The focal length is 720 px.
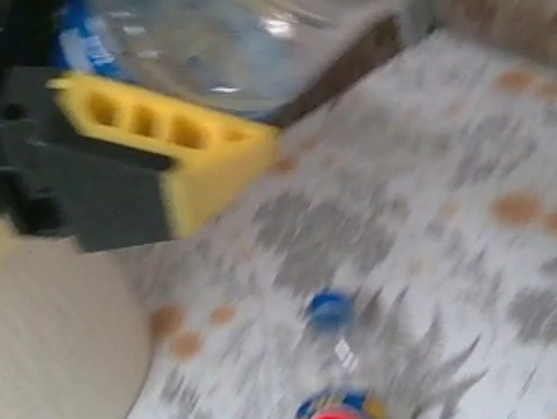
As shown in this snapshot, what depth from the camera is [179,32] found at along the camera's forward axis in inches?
7.20

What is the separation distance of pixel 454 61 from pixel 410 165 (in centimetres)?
16.8

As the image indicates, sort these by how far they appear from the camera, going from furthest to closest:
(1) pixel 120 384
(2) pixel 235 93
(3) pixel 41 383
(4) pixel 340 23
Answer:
(1) pixel 120 384
(3) pixel 41 383
(2) pixel 235 93
(4) pixel 340 23

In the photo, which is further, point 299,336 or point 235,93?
point 299,336

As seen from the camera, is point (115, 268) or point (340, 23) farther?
point (115, 268)

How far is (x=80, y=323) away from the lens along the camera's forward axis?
20.09 inches

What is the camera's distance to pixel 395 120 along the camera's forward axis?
72.2 centimetres

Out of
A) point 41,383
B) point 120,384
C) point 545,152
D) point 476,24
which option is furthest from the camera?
point 476,24

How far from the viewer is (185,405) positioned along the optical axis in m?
0.552

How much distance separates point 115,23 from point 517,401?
1.230 ft

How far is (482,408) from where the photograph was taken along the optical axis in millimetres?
467

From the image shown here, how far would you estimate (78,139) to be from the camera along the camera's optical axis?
0.182 metres

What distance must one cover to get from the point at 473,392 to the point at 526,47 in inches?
16.99

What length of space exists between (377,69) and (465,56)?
0.142 meters

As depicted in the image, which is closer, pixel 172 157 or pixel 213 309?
pixel 172 157

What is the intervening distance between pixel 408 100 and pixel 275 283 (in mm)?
256

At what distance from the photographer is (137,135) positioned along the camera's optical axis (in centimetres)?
18.8

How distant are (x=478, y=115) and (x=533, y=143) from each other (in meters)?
0.071

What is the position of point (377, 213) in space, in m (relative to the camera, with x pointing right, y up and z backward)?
(0.085, -0.002, -0.632)

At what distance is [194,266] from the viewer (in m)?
0.665

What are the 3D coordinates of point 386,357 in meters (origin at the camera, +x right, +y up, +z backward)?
(0.076, -0.103, -0.520)

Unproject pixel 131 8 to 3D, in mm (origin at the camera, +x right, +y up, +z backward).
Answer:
(-38, 53, -184)

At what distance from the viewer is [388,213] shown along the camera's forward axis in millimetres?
626
